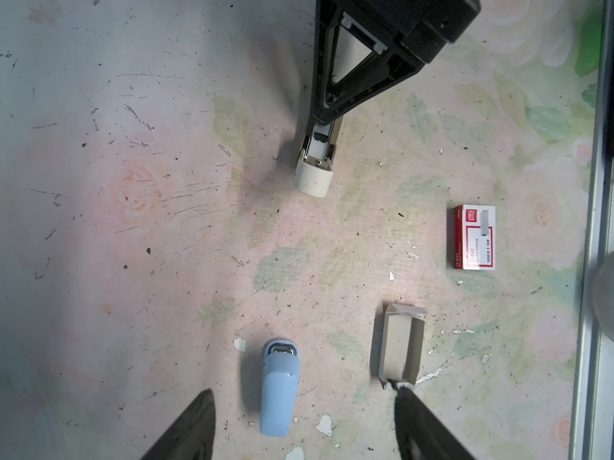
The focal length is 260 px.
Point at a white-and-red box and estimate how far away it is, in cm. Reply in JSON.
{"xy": [475, 217], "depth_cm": 22.0}
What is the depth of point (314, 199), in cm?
21.9
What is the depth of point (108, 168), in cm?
20.4
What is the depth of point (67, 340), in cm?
19.9
